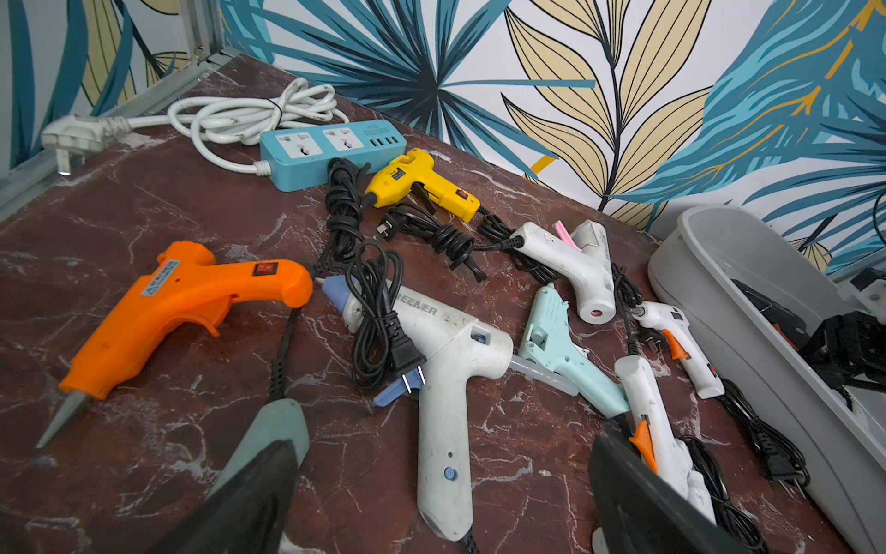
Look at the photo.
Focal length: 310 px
The arm's lateral step to align the jaws with the orange gun located at [192, 298] is 0.162 meters left.
The arm's lateral step to align the jaws with the big white gun located at [451, 364] is 0.007 meters right.
The along-axis distance from the fingertips to the big white gun located at [451, 364] works out to 0.123 meters.
Moving straight along its axis, the tool tip reaches the level of the orange gun located at [192, 298] after 0.111 meters.
